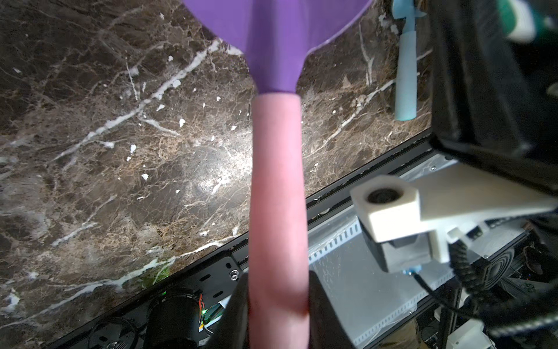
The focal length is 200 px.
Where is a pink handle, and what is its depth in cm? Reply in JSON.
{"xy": [277, 280], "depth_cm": 6.9}
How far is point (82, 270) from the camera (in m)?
0.228
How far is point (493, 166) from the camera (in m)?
0.110
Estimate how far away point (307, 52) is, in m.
0.079
